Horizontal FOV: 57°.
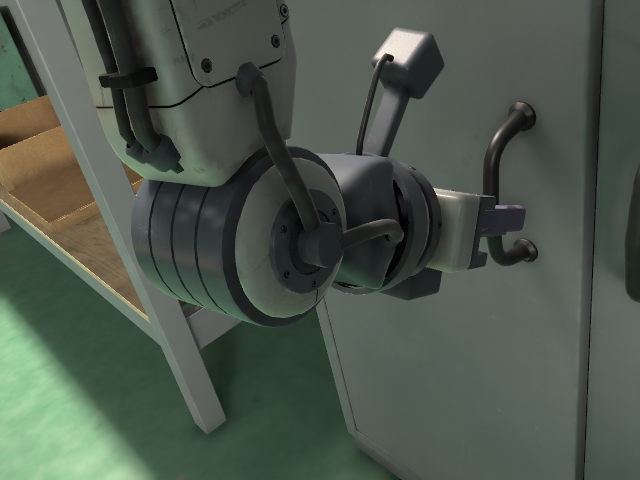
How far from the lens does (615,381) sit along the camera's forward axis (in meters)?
0.465

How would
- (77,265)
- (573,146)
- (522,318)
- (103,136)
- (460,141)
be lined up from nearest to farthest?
(573,146)
(460,141)
(522,318)
(103,136)
(77,265)

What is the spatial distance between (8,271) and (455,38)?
1.688 metres

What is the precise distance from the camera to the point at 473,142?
17.55 inches

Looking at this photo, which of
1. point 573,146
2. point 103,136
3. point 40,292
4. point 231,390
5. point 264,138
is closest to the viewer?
point 264,138

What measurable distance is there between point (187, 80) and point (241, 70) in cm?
2.0

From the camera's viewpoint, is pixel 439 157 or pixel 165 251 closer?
pixel 165 251

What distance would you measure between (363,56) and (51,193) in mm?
1165

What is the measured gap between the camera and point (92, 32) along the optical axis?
0.567ft

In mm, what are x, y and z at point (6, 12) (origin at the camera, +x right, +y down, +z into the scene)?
(-1468, -1065, 2746)

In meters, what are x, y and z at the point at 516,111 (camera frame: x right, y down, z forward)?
(0.133, -0.087, 0.396)

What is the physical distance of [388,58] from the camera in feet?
0.879

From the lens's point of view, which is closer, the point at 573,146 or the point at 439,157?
the point at 573,146

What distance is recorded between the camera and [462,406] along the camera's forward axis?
0.635 m

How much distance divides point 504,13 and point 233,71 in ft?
0.843

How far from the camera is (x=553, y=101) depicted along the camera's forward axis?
37.8cm

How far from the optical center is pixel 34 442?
1.106 metres

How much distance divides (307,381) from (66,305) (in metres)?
0.755

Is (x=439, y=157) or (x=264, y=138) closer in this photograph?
(x=264, y=138)

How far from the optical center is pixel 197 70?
0.569ft

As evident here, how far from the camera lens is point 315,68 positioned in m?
0.551

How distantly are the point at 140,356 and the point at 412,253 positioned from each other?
1.112m

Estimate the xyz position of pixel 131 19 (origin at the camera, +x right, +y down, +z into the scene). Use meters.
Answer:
(-0.054, -0.063, 0.166)
